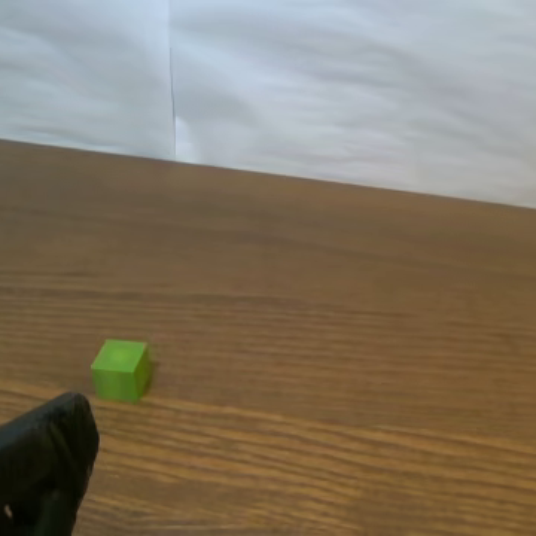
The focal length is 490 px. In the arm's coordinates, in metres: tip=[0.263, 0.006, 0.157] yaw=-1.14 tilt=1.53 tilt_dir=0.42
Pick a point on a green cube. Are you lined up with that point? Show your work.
Green cube: pixel (119, 365)
Going straight down, the gripper lands: below the image
Gap right in the image ≈ -0.121 m
Gap up in the image ≈ 0.158 m
Image right, in the arm's axes = (cos(yaw), sin(yaw)) = (cos(-1.14), sin(-1.14)) = (0.418, -0.909)
Image up, in the arm's axes = (-sin(yaw), cos(yaw)) = (0.909, 0.418)
Move = gap right * image right + gap up * image up = -0.121 * (0.418, -0.909) + 0.158 * (0.909, 0.418) = (0.093, 0.176) m
Goal = tip + move = (0.263, 0.006) + (0.093, 0.176) = (0.356, 0.182) m
Distance to move = sqrt(0.093^2 + 0.176^2) = 0.199 m
Lined up (within 0.02 m)? 0.199 >= 0.02, so no
